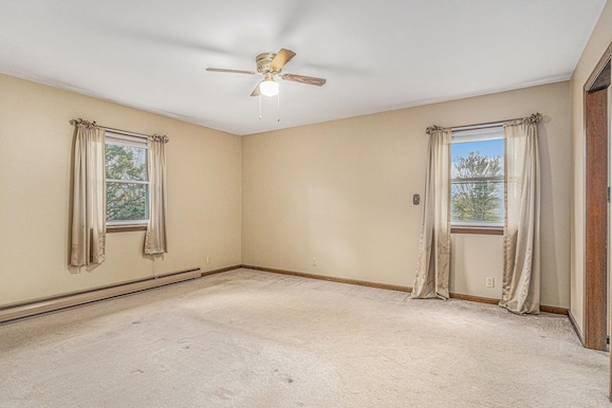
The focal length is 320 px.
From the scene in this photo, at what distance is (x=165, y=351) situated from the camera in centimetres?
260

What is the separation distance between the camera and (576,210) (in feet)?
10.6

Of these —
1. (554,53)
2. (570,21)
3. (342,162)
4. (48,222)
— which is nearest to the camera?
(570,21)

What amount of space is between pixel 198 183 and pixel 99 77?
2.29 metres

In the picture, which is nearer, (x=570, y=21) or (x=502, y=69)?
(x=570, y=21)

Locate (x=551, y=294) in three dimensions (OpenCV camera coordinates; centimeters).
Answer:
(275, 102, 366)

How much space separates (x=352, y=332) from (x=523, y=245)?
2250 millimetres

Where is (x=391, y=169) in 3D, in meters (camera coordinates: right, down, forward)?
(1.23, -0.50, 4.68)

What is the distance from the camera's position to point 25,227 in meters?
3.37

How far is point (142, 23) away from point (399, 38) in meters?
2.04

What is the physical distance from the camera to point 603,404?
6.46 ft

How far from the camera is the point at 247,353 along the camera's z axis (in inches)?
102

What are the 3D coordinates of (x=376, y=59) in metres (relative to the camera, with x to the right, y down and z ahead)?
(0.67, -1.37, 3.09)

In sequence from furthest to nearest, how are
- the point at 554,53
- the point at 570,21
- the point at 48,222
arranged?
the point at 48,222
the point at 554,53
the point at 570,21

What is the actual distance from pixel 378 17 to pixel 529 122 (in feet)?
7.98

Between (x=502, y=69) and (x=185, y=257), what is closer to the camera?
(x=502, y=69)

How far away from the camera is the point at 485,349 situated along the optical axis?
8.95 ft

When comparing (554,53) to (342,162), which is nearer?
(554,53)

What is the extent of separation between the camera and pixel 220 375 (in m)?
2.24

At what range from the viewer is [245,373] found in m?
2.27

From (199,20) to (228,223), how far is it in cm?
407

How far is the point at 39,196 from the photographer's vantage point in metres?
3.48

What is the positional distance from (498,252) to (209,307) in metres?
3.56
